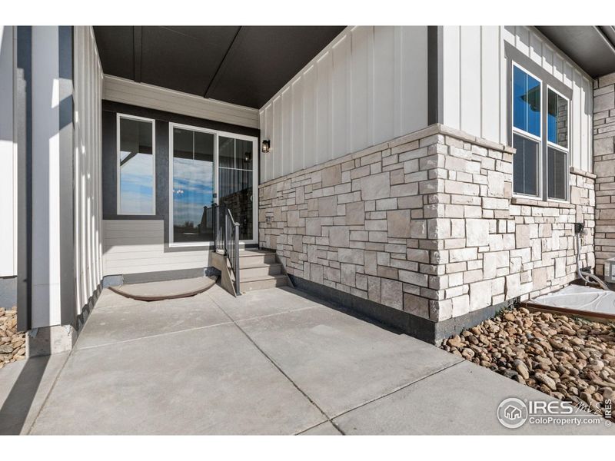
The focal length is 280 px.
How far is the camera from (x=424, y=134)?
2.43 metres

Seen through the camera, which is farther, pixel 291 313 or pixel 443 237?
pixel 291 313

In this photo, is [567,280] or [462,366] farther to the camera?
[567,280]

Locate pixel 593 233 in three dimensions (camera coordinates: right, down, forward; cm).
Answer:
(455, 6, 441)

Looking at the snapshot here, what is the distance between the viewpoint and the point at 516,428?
4.52 feet

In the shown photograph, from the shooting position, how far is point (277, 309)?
10.8 feet

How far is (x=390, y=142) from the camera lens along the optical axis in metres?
2.75

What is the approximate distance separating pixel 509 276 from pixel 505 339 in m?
0.82

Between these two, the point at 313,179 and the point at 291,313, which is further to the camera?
the point at 313,179

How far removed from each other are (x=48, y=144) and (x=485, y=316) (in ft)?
13.6

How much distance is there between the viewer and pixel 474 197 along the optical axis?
8.52 ft

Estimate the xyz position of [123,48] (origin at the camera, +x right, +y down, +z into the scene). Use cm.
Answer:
(-244, -242, 366)

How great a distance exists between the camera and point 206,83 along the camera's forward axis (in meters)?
4.54

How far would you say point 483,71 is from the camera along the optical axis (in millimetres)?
2725

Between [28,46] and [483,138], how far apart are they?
13.0 ft

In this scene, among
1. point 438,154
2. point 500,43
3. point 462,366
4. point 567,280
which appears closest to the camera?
point 462,366

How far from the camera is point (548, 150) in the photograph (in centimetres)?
370

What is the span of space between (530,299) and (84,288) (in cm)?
486

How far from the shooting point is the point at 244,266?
4348 millimetres

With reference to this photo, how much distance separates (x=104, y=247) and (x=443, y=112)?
16.0 ft

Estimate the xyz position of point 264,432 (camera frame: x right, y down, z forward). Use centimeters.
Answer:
(-21, 98, 134)

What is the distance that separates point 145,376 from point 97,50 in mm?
4261

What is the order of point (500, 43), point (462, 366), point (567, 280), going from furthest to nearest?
1. point (567, 280)
2. point (500, 43)
3. point (462, 366)
